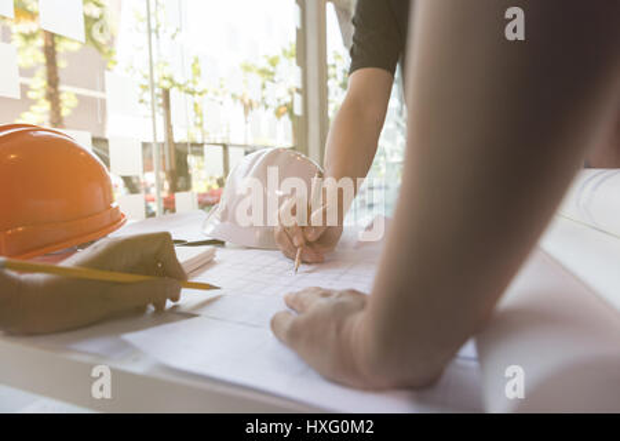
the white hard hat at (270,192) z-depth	82.3 cm
